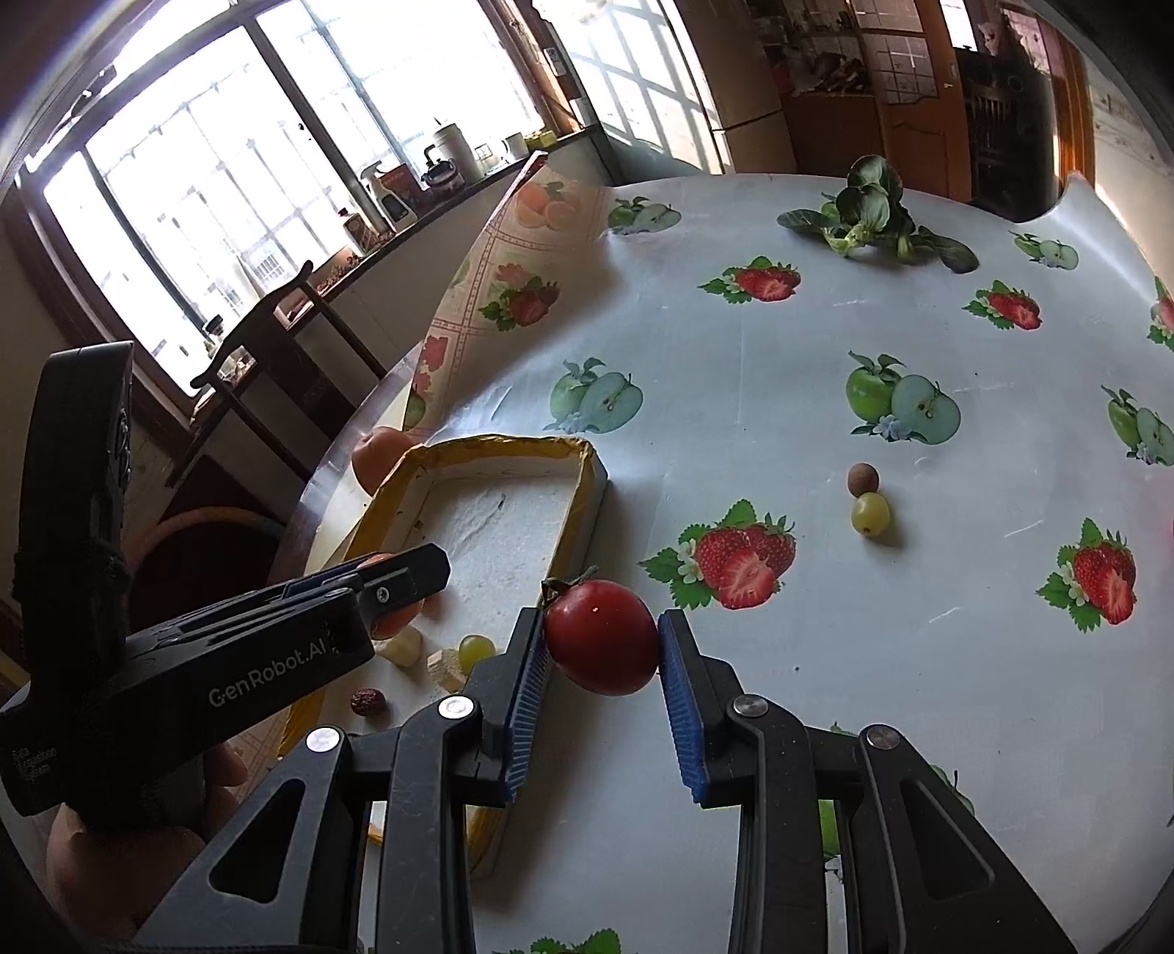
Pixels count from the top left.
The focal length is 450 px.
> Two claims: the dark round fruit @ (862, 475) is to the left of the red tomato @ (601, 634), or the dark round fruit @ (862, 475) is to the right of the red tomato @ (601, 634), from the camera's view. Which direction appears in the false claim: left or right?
left
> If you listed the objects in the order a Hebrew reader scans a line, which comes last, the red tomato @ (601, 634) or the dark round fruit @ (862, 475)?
the red tomato
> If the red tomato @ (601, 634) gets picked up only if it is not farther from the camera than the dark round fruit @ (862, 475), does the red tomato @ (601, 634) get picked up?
yes
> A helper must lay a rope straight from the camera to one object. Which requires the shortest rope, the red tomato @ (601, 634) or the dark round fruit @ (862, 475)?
the red tomato
